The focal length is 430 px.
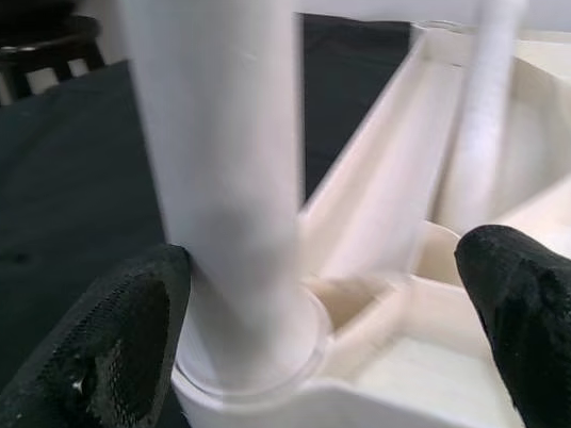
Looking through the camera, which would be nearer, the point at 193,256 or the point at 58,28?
the point at 193,256

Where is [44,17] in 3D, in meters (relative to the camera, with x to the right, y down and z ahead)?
(-0.474, -0.387, 0.838)

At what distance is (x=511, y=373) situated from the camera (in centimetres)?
7.7

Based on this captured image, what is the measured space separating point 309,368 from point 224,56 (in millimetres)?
91

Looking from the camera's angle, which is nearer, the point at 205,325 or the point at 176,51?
the point at 176,51

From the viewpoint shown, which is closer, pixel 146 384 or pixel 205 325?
pixel 146 384

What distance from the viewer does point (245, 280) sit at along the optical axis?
4.06 inches

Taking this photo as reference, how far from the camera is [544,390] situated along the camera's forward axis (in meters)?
0.068

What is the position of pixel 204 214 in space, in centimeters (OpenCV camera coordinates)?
(-1.8, 0.0, 9.4)

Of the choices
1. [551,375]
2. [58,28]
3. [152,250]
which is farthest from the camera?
[58,28]

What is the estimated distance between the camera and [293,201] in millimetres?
103

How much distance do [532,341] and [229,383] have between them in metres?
0.079

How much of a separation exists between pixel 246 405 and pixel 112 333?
0.068m

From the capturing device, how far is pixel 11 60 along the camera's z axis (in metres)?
0.815

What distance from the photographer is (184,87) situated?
0.265 ft

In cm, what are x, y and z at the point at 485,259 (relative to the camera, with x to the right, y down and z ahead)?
(4.2, 0.9, 8.9)

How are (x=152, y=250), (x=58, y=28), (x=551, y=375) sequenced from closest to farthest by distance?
(x=551, y=375) < (x=152, y=250) < (x=58, y=28)

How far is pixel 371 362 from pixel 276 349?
4.9 cm

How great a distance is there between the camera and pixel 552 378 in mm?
66

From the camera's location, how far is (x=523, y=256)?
0.256 feet

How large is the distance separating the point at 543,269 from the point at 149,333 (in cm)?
6.7

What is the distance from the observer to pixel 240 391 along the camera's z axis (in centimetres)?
12.1

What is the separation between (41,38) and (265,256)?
0.938 metres
